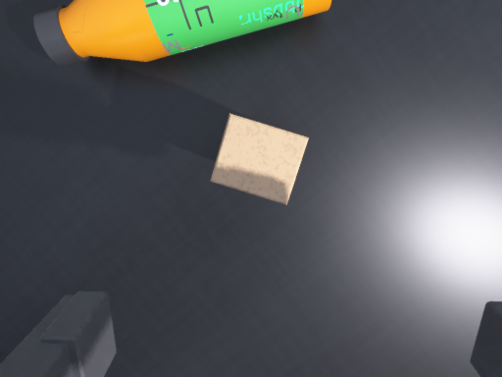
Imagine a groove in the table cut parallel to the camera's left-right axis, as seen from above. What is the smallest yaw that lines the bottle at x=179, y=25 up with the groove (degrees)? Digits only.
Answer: 14
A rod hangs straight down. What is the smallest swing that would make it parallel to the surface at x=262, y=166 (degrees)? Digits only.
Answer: 90
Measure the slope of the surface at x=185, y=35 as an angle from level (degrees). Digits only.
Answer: 63
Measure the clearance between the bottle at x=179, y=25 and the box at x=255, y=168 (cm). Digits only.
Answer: 5
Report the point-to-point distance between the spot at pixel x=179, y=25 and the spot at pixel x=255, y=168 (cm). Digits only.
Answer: 9
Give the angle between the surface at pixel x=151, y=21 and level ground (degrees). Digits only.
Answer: 33
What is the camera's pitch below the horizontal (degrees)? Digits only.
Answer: 82
